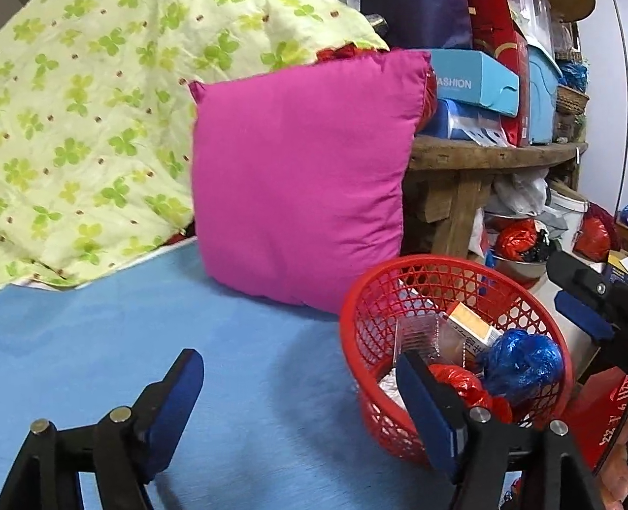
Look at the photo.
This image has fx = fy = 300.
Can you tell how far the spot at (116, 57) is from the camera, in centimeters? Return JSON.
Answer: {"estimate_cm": 66.3}
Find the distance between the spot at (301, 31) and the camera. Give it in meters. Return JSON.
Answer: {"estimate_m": 0.484}
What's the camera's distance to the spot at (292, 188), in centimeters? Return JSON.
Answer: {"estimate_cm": 36.6}
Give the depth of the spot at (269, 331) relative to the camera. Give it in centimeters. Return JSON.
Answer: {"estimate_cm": 43.4}
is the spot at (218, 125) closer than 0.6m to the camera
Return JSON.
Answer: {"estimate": true}
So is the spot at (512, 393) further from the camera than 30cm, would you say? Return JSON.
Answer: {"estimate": false}
